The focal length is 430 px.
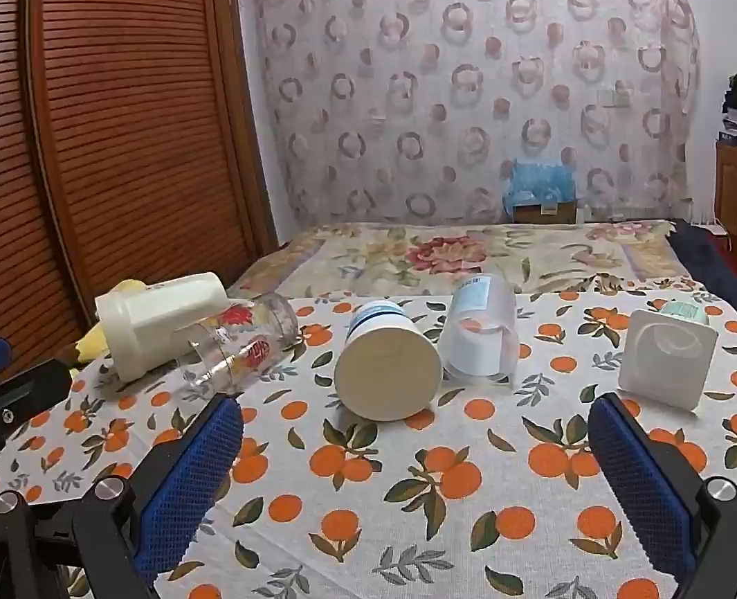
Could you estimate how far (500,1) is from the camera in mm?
1622

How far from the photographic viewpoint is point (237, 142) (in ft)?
4.484

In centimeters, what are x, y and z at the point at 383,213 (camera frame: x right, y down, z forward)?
(8.0, -46.9, 230.8)

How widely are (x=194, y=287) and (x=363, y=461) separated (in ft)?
0.844

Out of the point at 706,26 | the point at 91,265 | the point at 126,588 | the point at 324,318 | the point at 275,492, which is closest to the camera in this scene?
the point at 126,588

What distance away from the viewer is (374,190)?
7.455ft

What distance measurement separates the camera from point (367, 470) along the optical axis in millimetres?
248

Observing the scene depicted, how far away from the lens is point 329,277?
122.7 cm

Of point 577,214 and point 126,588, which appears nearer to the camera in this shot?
point 126,588

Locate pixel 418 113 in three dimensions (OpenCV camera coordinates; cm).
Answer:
(23.9, -94.5, 201.5)

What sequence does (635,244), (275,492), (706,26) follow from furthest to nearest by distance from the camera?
(706,26), (635,244), (275,492)

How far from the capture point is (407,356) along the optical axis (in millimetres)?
271

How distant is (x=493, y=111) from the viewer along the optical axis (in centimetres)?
189.6

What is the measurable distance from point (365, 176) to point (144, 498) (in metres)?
2.297

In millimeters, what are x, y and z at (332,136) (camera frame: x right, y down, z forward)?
(-210, -885, 2208)

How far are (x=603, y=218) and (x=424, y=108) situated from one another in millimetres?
1062

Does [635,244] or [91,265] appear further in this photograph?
[635,244]

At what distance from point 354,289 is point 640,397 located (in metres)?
0.933

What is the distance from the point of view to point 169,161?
1103 mm

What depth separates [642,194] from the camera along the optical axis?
1747mm

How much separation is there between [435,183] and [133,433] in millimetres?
2042

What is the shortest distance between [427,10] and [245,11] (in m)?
1.082

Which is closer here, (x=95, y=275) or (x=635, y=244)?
(x=95, y=275)
